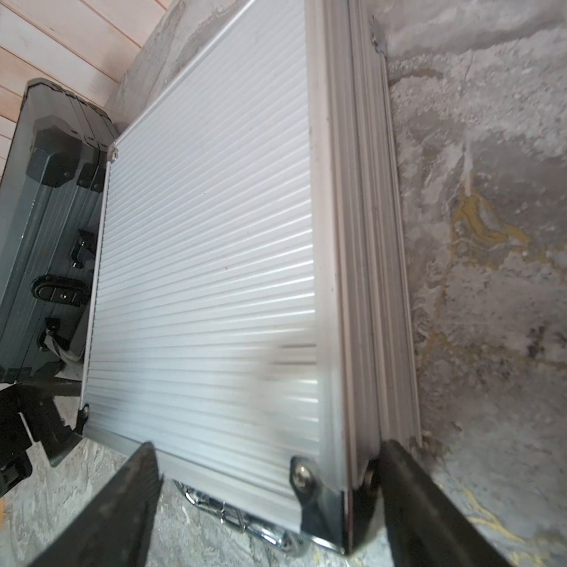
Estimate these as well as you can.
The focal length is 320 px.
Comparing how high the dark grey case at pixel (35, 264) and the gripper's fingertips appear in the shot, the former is higher.
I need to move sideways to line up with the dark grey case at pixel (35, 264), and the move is 257 mm to the left.
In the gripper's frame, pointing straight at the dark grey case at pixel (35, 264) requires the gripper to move down.
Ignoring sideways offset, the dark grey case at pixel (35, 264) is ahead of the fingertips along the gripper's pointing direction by 248 mm.
